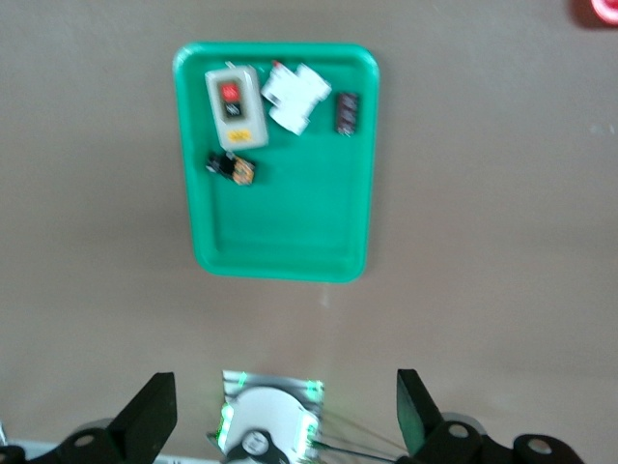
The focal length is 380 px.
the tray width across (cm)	26
